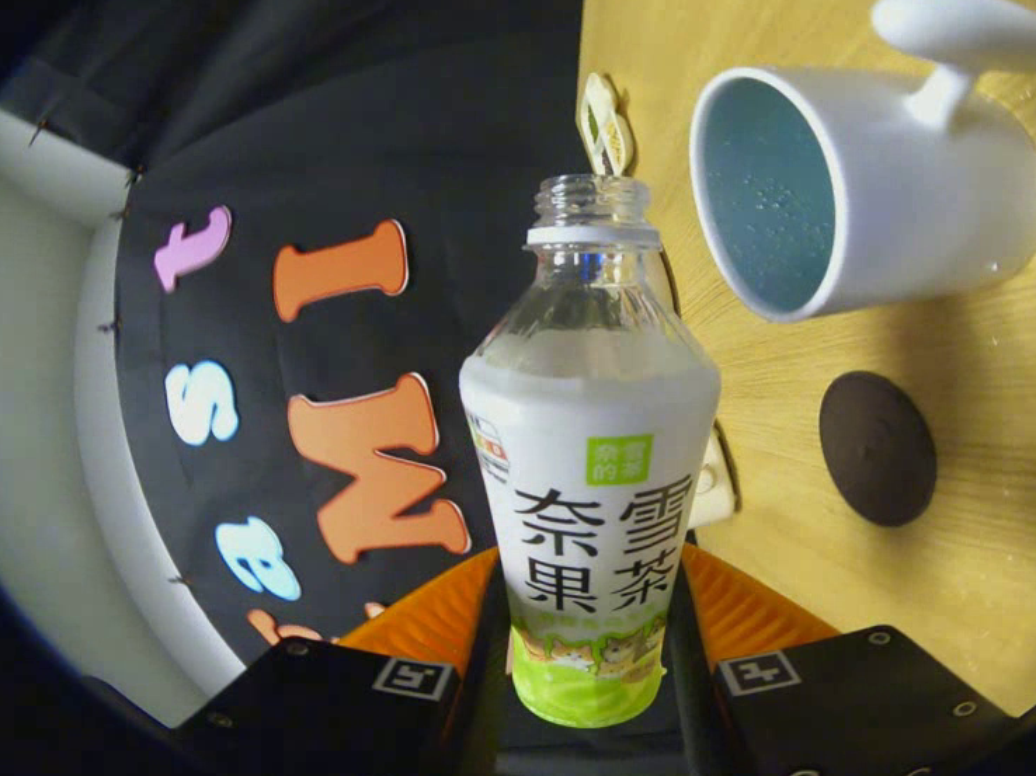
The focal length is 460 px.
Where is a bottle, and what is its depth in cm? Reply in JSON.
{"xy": [591, 375], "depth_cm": 8.6}
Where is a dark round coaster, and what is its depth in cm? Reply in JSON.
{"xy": [896, 463], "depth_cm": 22.1}
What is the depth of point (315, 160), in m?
0.725
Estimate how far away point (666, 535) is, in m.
0.101
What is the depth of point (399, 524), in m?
0.636
